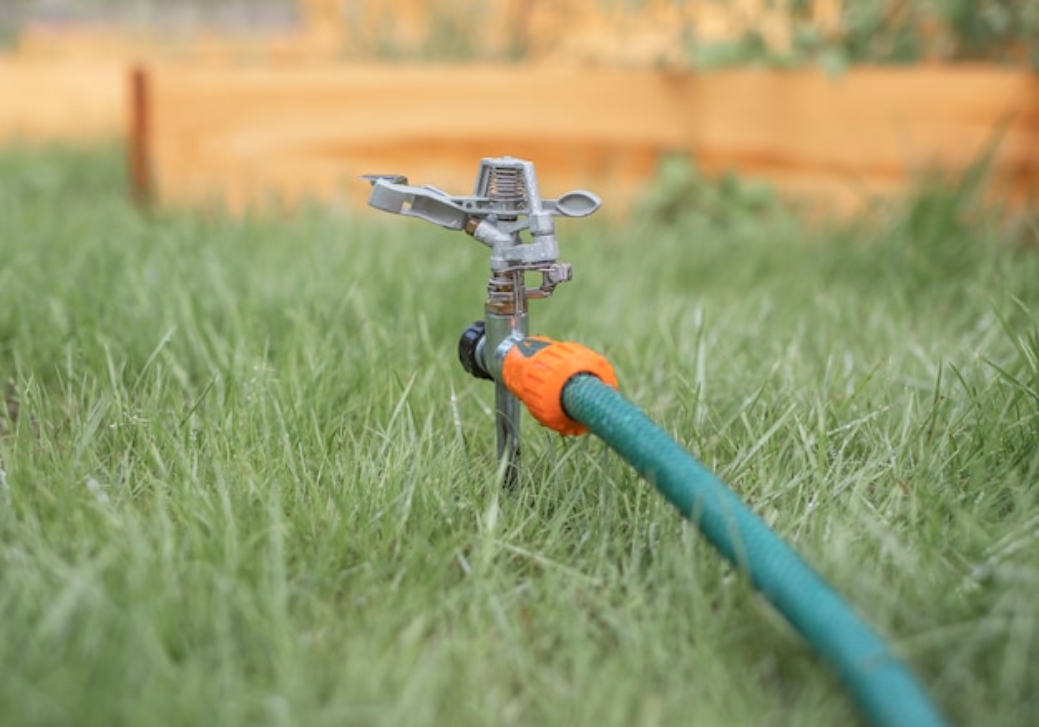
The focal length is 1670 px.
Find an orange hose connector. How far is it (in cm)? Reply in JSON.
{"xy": [550, 377], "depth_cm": 74.0}
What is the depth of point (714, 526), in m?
0.703
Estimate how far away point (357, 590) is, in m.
0.736
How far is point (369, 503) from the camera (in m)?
0.785
